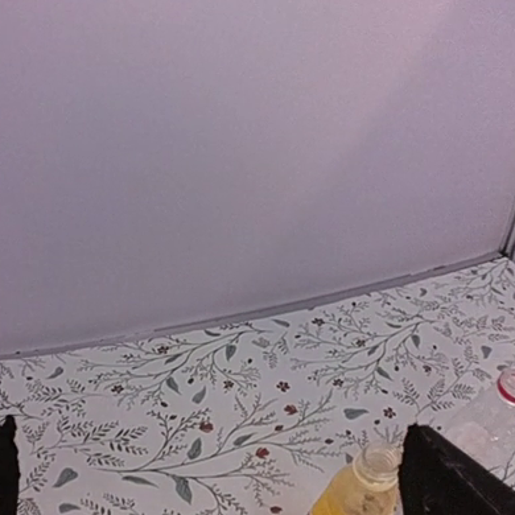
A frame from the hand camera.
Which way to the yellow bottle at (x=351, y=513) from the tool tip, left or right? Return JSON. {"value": "right"}
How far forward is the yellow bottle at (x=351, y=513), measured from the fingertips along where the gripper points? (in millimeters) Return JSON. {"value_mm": 75}
